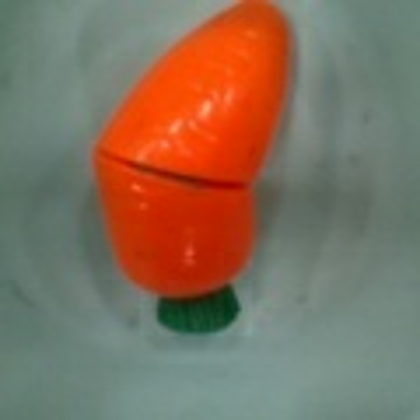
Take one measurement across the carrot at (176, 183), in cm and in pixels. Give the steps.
Real span ≈ 5.9 cm
Edge pixels: (153, 287), (215, 18)
Span in pixels = √((215 - 153)² + (287 - 18)²) = 276 px
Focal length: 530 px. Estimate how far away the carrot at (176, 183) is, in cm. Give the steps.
Distance = focal length · real span / span in pixels = 530 · 5.9 / 276 = 11.3 cm
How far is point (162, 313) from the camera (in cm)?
12.9
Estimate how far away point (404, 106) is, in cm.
13.3
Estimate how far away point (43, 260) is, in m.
0.14
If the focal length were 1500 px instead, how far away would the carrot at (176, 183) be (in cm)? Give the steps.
Distance = focal length · real span / span in pixels = 1500 · 5.9 / 276 = 32.1 cm
